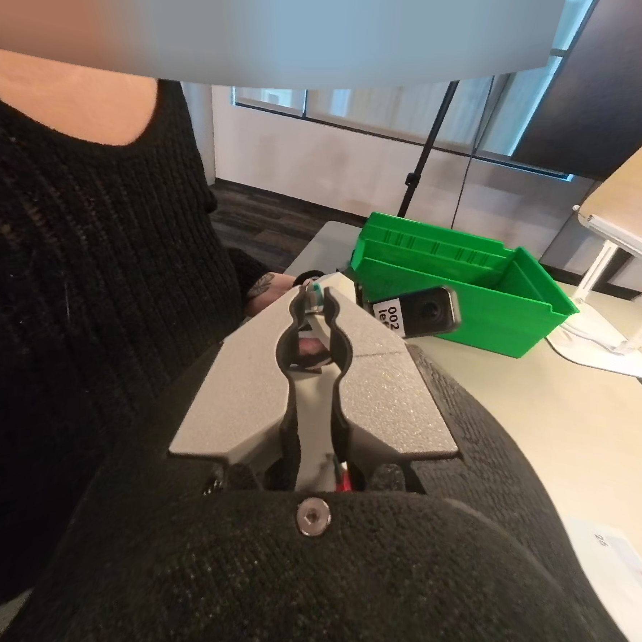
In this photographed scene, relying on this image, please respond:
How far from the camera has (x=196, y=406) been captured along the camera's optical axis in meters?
0.075

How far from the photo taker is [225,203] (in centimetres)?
263.4

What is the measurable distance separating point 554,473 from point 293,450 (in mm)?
268

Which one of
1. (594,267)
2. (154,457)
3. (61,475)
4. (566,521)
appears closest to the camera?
(154,457)

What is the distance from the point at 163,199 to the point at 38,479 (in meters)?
0.181

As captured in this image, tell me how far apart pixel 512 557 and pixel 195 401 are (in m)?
0.071

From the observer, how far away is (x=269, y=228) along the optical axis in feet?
7.860

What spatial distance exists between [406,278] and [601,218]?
1.291 feet

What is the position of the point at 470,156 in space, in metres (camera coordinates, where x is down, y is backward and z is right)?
(-1.384, -2.410, 1.245)

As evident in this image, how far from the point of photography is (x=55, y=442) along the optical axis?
148 mm

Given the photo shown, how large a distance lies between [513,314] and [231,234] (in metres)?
2.147

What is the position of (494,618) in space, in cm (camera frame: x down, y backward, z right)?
(4.0, -4.1, 2.4)

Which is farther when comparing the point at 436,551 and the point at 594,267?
the point at 594,267

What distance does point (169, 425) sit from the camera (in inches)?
2.76

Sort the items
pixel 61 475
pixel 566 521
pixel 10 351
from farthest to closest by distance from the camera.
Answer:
pixel 566 521 → pixel 61 475 → pixel 10 351

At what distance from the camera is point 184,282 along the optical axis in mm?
227

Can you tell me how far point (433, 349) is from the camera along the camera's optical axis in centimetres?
42.7

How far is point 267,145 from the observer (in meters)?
2.712

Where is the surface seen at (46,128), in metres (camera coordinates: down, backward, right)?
(-0.096, -0.139, -0.136)

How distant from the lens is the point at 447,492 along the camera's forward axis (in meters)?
0.058

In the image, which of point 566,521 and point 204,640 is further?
point 566,521

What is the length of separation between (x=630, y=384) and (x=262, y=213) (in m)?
2.638

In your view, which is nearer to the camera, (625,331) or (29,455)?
(29,455)
